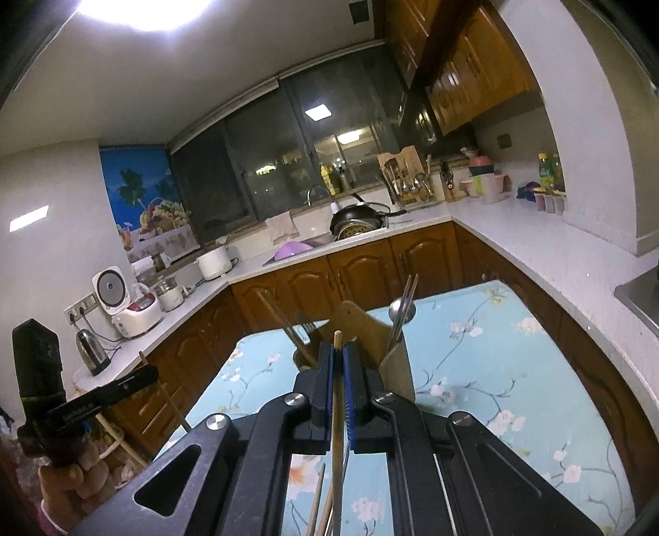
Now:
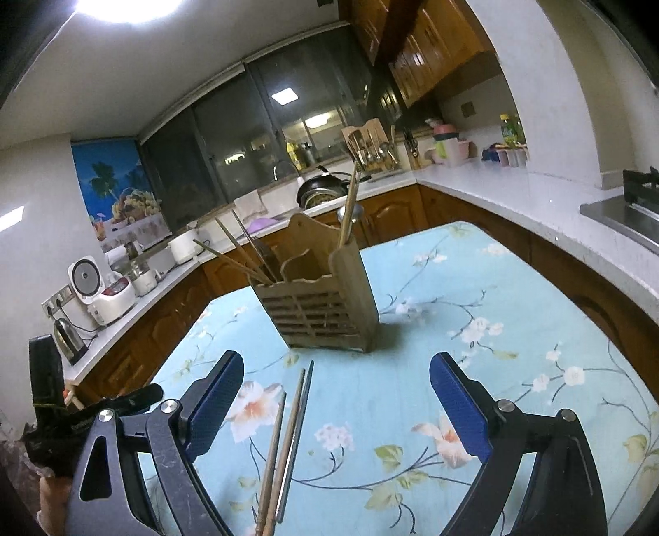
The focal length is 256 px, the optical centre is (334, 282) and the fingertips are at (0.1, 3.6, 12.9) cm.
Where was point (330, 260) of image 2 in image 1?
[382, 364]
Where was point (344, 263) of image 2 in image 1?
[393, 364]
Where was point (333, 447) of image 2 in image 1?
[366, 519]
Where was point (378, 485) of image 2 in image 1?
out of view
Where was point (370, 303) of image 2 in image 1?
[410, 389]
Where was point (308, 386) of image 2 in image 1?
[346, 462]
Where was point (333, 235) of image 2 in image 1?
[381, 328]
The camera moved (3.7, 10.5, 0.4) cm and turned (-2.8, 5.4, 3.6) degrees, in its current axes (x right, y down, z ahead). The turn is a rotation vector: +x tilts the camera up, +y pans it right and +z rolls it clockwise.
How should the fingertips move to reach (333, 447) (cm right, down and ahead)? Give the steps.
Same point in image 1: (366, 519)
Lens distortion: too large to triangulate
Depth ≈ 21.4 cm
Right of the camera ≈ -0.2 cm
Down from the camera ≈ 16.3 cm
Offset = (right, down, depth) - fingertips = (-0.2, 16.3, 21.4) - (0.1, 3.6, 12.9) = (-0.3, 12.7, 8.5) cm
Would the fingertips close on that exact spot? no
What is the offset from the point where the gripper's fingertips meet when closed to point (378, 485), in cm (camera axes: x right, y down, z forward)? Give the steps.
Same point in image 1: out of view, so can't triangulate
Depth ≈ 16.3 cm
Right of the camera ≈ 3.7 cm
Down from the camera ≈ 17.1 cm
Offset = (right, down, depth) - fingertips = (3.7, 17.1, 16.3) - (0.1, 3.6, 12.9) = (3.6, 13.5, 3.4) cm
Would the fingertips close on that exact spot? no
